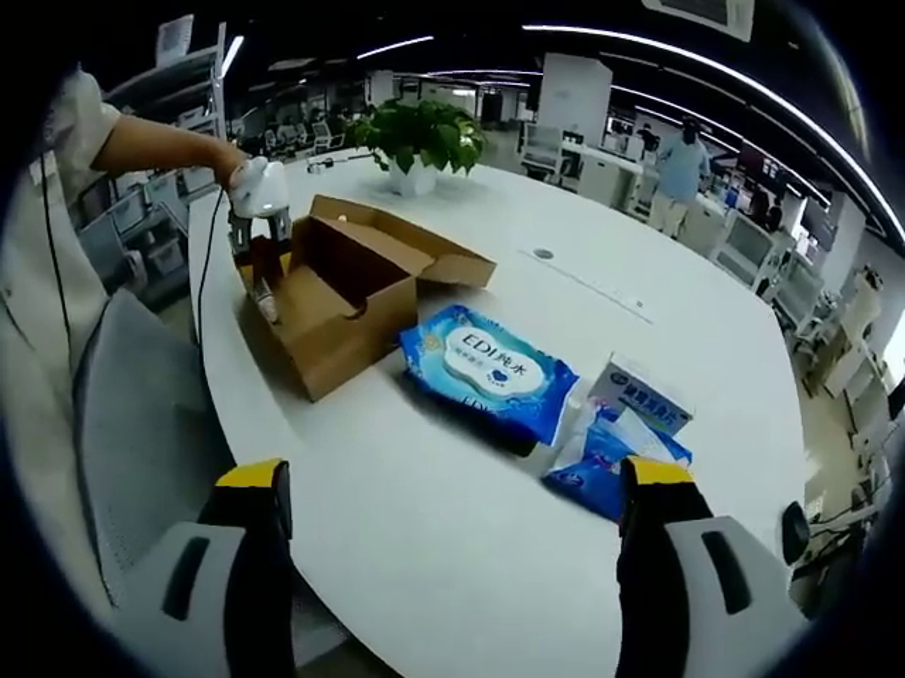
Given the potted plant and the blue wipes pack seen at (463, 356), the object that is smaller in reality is the blue wipes pack.
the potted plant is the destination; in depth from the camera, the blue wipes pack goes farther
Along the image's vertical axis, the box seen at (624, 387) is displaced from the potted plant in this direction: down.
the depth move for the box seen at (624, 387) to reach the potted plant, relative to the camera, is farther
